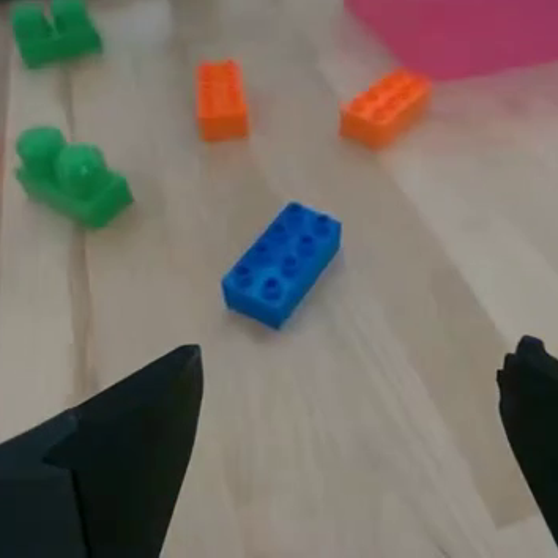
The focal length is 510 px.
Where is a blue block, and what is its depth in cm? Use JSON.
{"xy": [270, 279], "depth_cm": 23.6}
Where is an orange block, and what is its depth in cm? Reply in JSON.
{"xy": [382, 111], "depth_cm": 31.8}
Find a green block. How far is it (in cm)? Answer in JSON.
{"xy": [66, 178], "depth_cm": 26.7}
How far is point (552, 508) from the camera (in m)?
0.086
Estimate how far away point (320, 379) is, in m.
0.225
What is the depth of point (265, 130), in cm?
33.9
